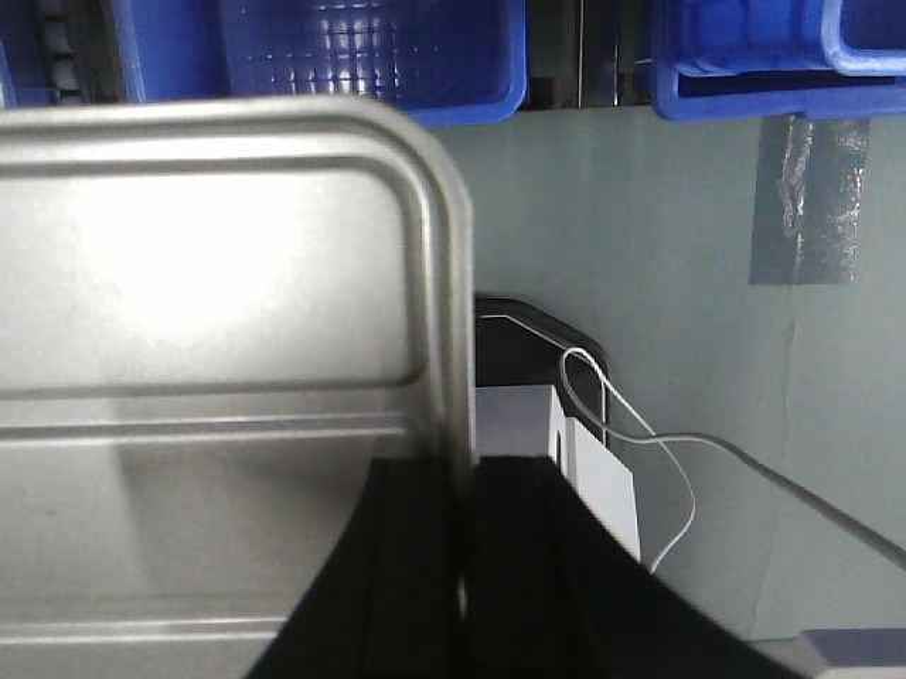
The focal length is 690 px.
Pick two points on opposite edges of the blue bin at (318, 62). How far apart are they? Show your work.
Physical size ≈ 33.1 cm
Edge pixels: (122, 62), (525, 62)
Apparent size = 525 - 122 = 403 px
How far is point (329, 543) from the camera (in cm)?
15.3
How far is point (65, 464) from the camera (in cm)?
14.6
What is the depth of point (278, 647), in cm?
7.5
